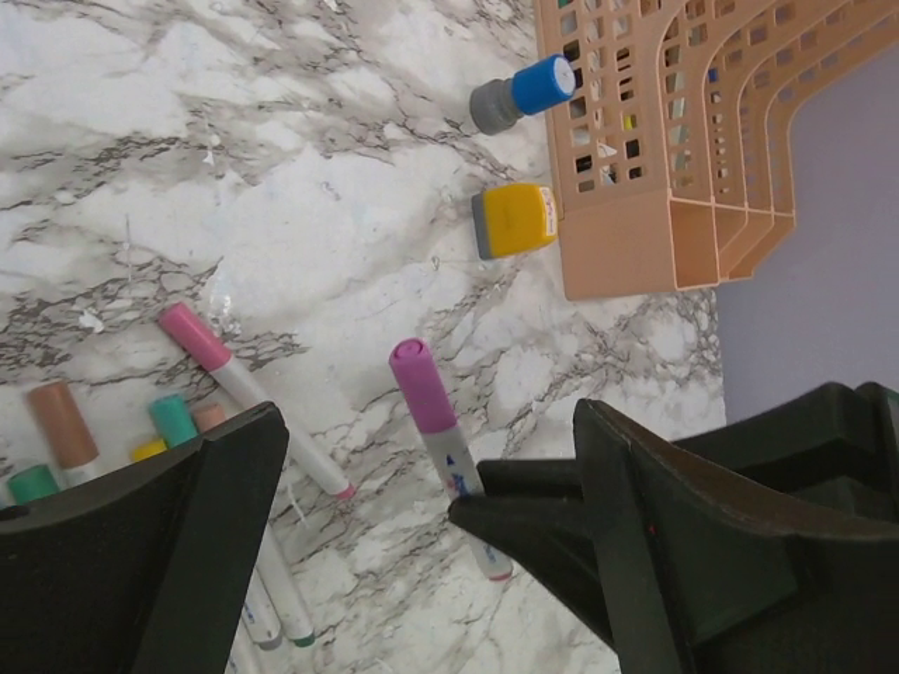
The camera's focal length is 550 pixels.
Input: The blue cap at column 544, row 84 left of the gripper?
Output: No
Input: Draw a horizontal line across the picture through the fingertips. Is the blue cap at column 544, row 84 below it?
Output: No
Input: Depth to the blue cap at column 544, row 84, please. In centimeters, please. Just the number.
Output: 32.6
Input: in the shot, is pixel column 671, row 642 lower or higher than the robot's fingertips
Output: Lower
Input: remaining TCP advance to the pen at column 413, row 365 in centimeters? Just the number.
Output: 1.5
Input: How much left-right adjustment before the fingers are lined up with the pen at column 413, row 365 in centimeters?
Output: left by 0.4
